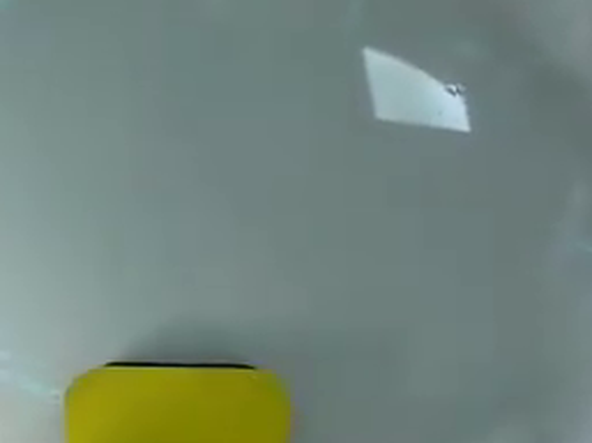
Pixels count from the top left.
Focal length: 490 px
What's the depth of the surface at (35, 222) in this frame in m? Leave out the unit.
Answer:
0.12
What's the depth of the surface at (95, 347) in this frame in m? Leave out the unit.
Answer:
0.11
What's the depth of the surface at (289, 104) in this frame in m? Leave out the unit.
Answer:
0.14
